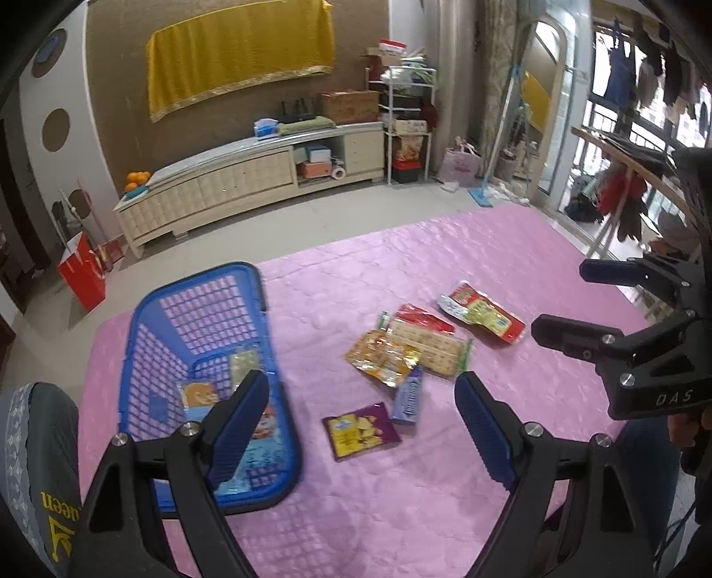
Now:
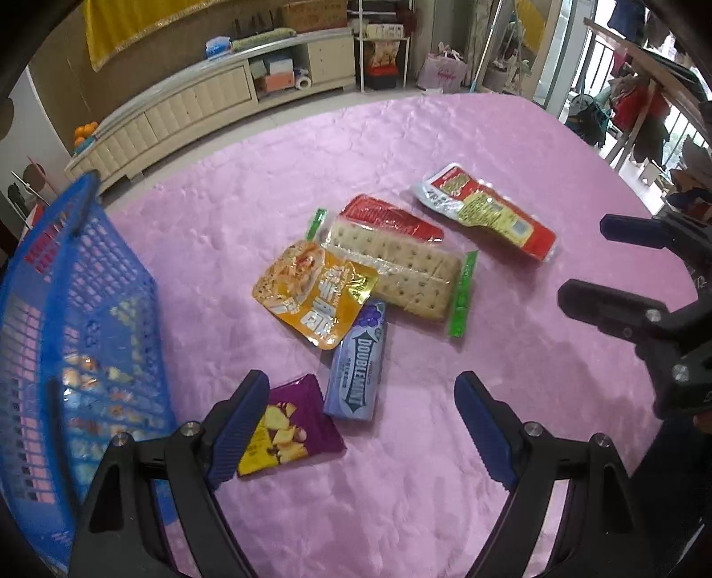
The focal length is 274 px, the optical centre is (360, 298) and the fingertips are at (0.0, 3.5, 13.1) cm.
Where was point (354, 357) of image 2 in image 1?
[408, 391]
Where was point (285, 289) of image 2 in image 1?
[367, 356]
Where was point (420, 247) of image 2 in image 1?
[441, 337]
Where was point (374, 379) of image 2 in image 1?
[419, 403]
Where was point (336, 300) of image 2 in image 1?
[399, 364]
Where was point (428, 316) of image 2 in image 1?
[445, 374]
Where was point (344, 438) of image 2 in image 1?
[400, 435]
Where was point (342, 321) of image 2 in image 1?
[401, 374]
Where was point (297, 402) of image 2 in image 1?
[376, 415]
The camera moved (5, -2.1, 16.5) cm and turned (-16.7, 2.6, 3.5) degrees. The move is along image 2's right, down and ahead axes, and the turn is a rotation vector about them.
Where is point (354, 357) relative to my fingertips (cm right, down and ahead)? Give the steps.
In image 1: (408, 391)
Lens distortion: too large to triangulate
Estimated depth ~ 16.2 cm
Right of the camera = (x - centre x) * depth / focal length = (354 - 360) * 16.2 / 274 = -0.4 cm
Down from the camera = (y - centre y) * depth / focal length = (357 - 298) * 16.2 / 274 = 3.5 cm
Offset = (right, down, depth) - fingertips = (-0.4, 3.5, 16.2) - (0.0, 3.5, 13.1) = (-0.4, 0.0, 3.1) cm
Between the fingers? no
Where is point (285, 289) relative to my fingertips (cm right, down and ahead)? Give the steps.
In image 1: (367, 356)
Lens distortion: small
With the camera's turn undone = (367, 356) rotated by (16.7, -2.6, -3.5) degrees = (356, 275)
Parallax in x = 356 - 285 = 71 px
Pixels from centre = 356 - 360 = -4 px
Depth = (focal length * move right - pixels from centre * move ahead) / parallax = (274 * 5 - (-4) * 16.5) / 71 = (1370 - (-66)) / 71 = 1436 / 71 = 20.2 cm
Right of the camera = (x - centre x) * depth / focal length = (285 - 360) * 20.2 / 274 = -5.5 cm
Down from the camera = (y - centre y) * depth / focal length = (289 - 298) * 20.2 / 274 = -0.7 cm
Offset = (right, down, depth) - fingertips = (-5.5, -0.7, 20.2) - (0.0, 3.5, 13.1) = (-5.5, -4.2, 7.1) cm
Between the fingers? no
